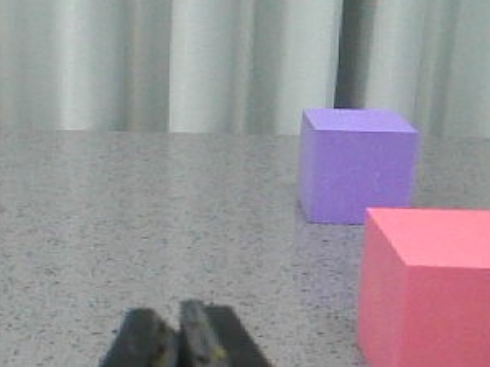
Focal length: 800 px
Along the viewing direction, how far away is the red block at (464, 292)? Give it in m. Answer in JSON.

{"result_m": 0.284}

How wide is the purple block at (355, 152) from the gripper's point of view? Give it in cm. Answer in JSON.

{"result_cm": 6.8}

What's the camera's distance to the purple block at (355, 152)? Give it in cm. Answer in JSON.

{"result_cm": 47.9}

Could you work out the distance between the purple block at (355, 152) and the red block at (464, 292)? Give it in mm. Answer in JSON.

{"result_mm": 203}

